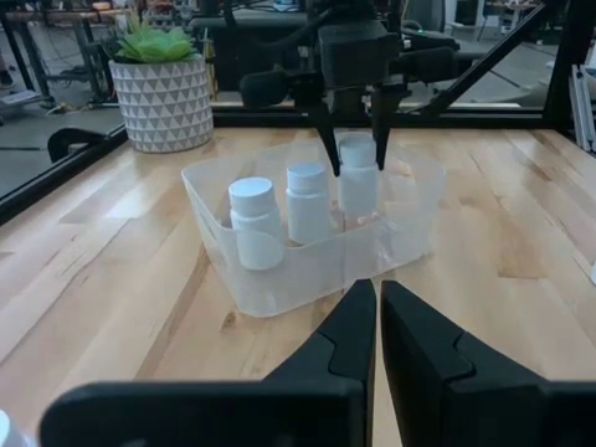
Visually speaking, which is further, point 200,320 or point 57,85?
point 57,85

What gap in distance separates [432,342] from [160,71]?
24.58 inches

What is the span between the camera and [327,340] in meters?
0.07

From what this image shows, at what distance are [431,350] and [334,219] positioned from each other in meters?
0.34

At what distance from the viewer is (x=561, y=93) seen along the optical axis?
2.140ft

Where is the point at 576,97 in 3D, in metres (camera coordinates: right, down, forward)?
(0.467, -0.212, 0.626)

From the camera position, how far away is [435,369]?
0.06 m

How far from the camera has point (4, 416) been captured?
0.17m

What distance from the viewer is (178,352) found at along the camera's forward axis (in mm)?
286

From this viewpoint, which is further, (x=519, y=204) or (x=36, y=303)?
(x=519, y=204)

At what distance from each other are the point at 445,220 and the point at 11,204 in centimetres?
48.9

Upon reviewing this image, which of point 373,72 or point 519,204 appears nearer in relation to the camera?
point 373,72

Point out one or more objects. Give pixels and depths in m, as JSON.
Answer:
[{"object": "basket", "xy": [313, 268], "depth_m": 0.304}]

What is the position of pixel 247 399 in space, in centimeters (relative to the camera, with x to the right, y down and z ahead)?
(-0.4, 1.5, 3.5)

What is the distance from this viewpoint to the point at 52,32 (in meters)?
3.62

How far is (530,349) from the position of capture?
256 millimetres

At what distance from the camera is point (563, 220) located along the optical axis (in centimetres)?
39.7

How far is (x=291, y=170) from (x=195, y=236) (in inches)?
4.93
